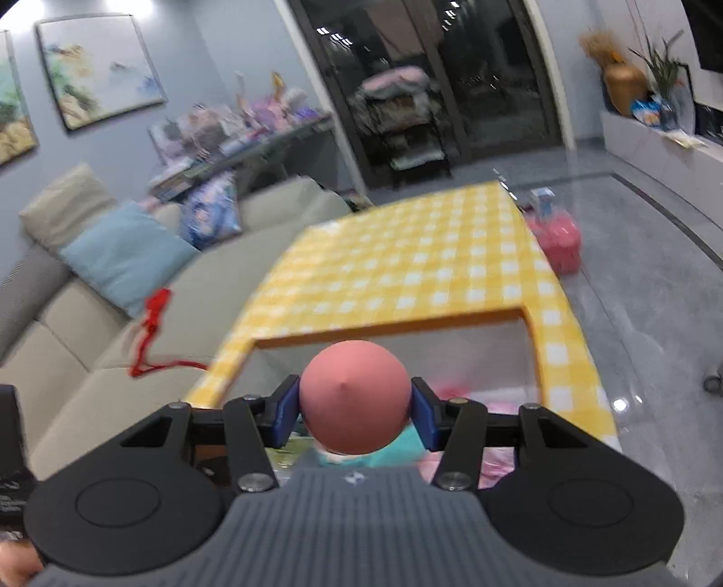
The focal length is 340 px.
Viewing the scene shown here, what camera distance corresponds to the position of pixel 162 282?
1.043m

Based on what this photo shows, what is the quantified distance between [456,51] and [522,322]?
2464 mm

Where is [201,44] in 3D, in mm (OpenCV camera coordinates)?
(-1201, -2000, 1820)

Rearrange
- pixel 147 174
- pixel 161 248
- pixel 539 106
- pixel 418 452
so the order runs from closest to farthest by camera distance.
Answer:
1. pixel 418 452
2. pixel 161 248
3. pixel 147 174
4. pixel 539 106

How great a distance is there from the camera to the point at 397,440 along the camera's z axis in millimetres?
245

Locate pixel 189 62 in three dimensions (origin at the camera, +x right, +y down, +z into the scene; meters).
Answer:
(-1.182, -1.710, 1.709)

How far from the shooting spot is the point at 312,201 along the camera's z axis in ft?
4.254

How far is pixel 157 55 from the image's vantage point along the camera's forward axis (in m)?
1.418

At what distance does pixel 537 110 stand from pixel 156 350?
2.713m

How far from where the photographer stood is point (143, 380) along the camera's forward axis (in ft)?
1.994

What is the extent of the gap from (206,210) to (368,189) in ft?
5.047

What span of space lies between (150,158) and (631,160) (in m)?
2.782

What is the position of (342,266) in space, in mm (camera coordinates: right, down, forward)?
(-29, -76, 681)

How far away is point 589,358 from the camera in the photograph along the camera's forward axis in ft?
0.978

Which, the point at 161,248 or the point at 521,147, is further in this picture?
the point at 521,147

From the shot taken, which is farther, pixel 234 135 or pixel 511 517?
pixel 234 135

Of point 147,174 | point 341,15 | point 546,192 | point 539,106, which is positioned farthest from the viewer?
point 539,106

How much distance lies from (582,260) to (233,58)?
2613 millimetres

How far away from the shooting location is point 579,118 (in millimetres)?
1762

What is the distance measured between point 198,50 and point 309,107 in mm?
1030

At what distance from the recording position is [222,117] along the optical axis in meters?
1.726

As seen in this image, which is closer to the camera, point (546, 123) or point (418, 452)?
point (418, 452)

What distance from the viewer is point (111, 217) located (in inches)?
40.27
